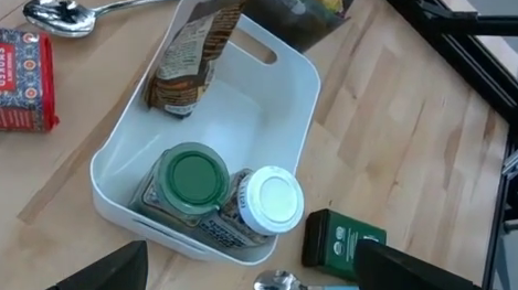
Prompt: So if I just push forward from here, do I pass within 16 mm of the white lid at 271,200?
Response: no

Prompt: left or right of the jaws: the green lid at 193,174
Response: It's left for the green lid at 193,174.

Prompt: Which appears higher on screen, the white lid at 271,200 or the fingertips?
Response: In the picture, the white lid at 271,200 appears higher than the fingertips.

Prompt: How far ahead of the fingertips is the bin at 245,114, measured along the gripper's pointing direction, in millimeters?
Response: Around 281 mm to go.

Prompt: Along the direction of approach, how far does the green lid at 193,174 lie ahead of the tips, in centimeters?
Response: Approximately 10.4 cm.

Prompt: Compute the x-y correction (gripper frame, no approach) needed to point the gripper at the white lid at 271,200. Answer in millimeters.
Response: Shift 22 mm to the right and 27 mm down.

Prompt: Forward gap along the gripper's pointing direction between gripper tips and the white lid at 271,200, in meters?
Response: Something like 0.116 m.

